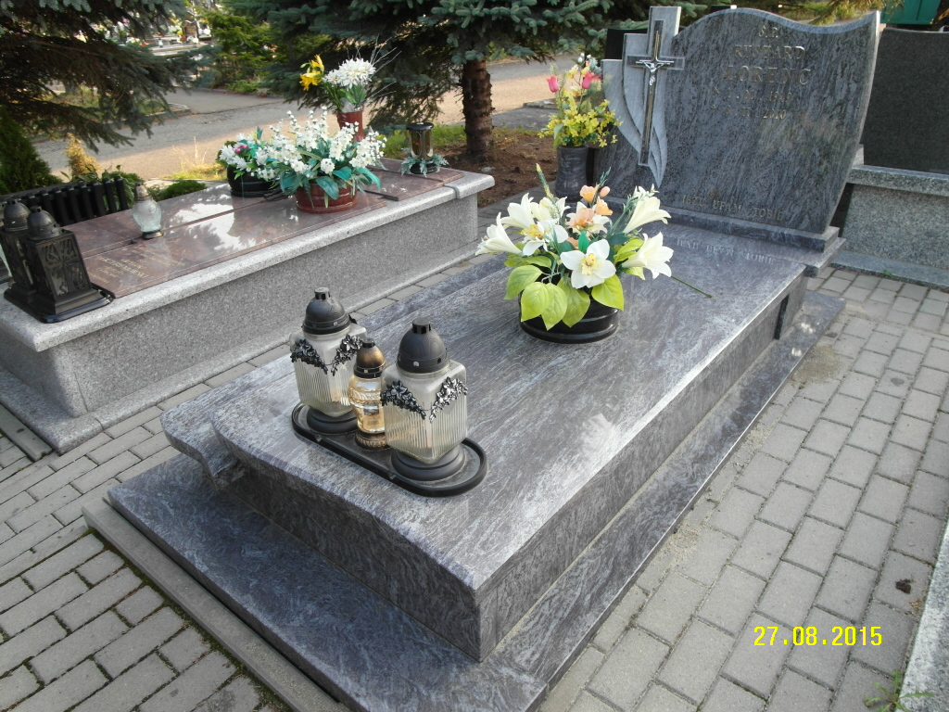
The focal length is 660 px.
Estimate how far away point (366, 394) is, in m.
1.59
